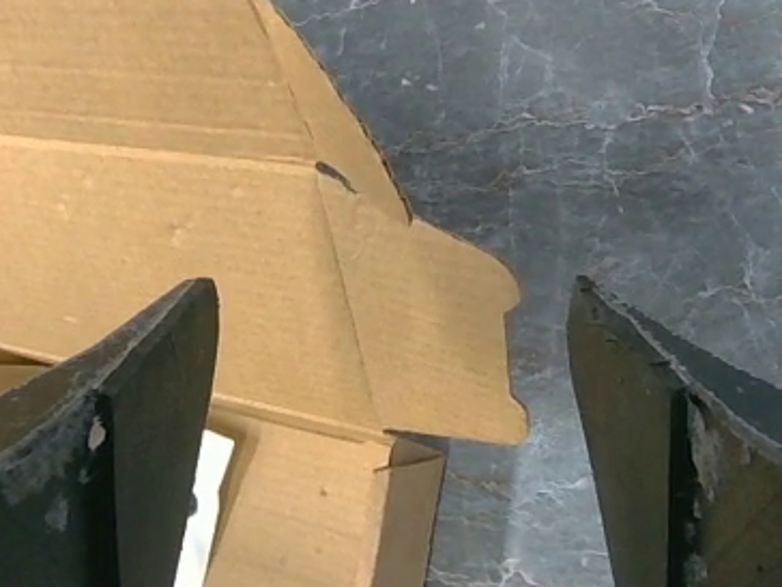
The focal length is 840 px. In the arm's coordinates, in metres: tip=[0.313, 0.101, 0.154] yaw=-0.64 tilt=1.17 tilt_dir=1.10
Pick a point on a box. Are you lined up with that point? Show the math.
Box: at (50, 153)
Going straight down, the gripper lands at: (466, 326)
Offset right in the picture: about -0.109 m
Offset up in the picture: about 0.050 m
Picture right, in the arm's axes = (cos(yaw), sin(yaw)) = (cos(-0.64), sin(-0.64)) = (0.802, -0.597)
Picture up, in the arm's axes = (-sin(yaw), cos(yaw)) = (0.597, 0.802)
Move = offset right * picture right + offset up * picture up = -0.109 * (0.802, -0.597) + 0.050 * (0.597, 0.802) = (-0.058, 0.105) m
Target = tip + move = (0.313, 0.101) + (-0.058, 0.105) = (0.255, 0.206) m
Length of the move = sqrt((-0.058)^2 + 0.105^2) = 0.120 m
Lined up (within 0.02 m)? 0.120 >= 0.02, so no
